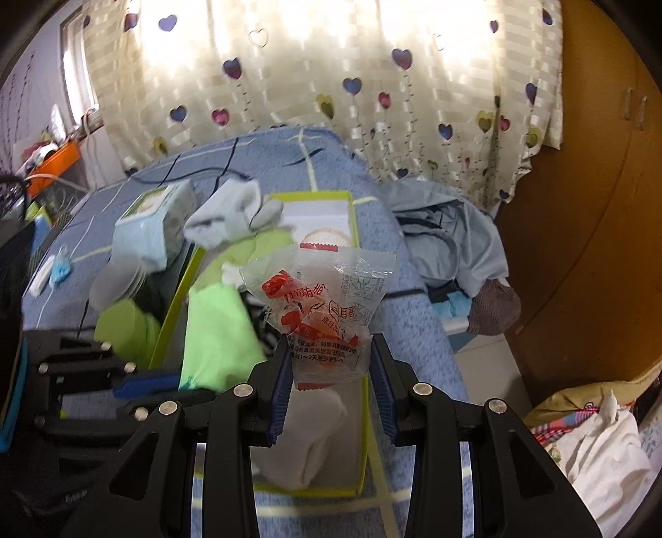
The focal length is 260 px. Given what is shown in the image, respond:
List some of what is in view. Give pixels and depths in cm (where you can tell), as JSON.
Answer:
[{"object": "crumpled blue garment", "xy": [451, 240], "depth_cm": 59.7}, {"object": "clear plastic packet", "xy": [327, 306]}]

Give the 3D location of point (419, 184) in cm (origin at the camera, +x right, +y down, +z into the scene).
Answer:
(25.7, -26.4, 65.9)

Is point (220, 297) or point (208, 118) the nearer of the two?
point (220, 297)

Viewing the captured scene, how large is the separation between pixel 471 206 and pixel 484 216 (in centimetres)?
4.4

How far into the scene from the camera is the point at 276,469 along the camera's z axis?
10.4 cm

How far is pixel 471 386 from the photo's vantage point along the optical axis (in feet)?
2.530

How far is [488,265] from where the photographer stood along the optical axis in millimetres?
551

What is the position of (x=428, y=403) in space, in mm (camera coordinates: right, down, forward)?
(31, 40, 69)

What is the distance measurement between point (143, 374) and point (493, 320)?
678 millimetres

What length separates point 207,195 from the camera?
36.8cm

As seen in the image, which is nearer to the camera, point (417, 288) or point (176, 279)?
point (417, 288)

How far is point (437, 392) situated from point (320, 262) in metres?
0.078

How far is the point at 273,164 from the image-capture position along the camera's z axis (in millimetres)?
422

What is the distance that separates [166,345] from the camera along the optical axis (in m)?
0.169

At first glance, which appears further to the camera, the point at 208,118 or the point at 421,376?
the point at 208,118

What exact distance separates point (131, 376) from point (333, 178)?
351 millimetres

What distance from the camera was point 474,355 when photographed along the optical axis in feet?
2.768

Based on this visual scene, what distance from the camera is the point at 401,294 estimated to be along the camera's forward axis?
22.0cm
